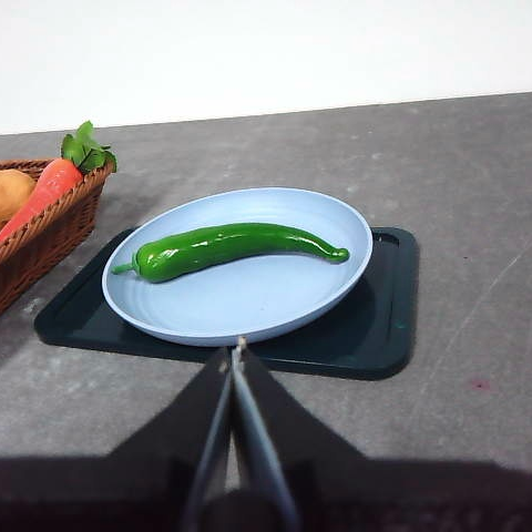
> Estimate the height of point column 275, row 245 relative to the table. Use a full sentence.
Relative to the table, the height of point column 275, row 245 is 0.7 in.
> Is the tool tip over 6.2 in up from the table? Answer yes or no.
No.
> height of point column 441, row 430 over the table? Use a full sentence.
Point column 441, row 430 is 0.0 in above the table.
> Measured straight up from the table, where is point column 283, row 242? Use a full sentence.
Relative to the table, the height of point column 283, row 242 is 0.8 in.
